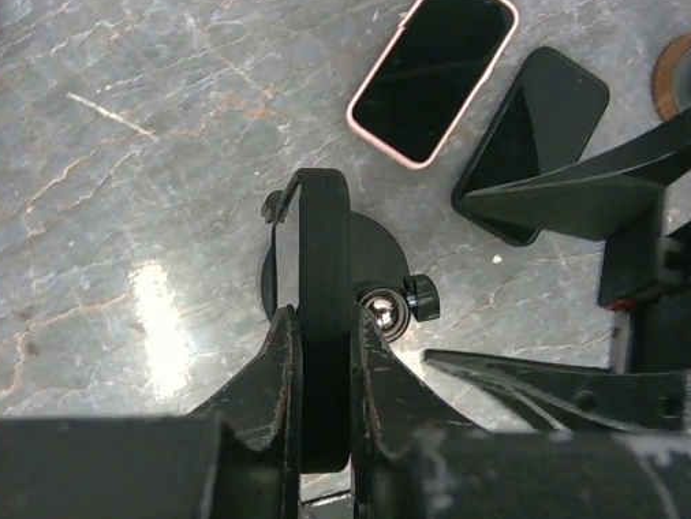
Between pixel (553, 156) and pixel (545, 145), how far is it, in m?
Straight line: 0.011 meters.

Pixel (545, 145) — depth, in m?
Maybe 0.423 meters.

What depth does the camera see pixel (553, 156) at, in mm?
Its depth is about 424 millimeters.

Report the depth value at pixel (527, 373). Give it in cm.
About 22.2 centimeters from the camera.

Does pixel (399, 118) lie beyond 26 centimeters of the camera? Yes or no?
Yes

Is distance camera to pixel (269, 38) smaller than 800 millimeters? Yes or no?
Yes

